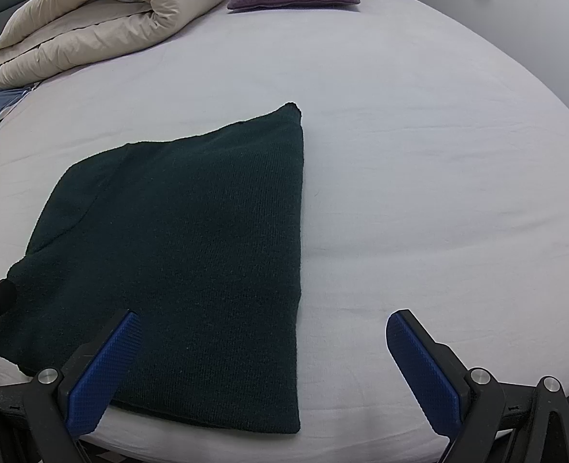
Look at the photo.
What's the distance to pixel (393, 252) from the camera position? 0.232 m.
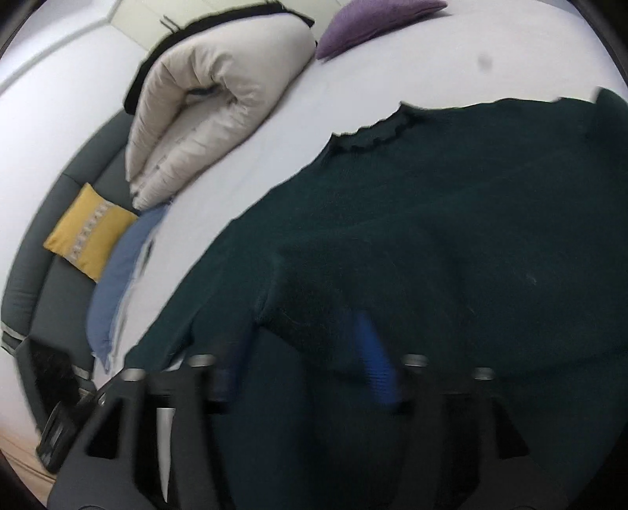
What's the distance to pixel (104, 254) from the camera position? 0.804 m.
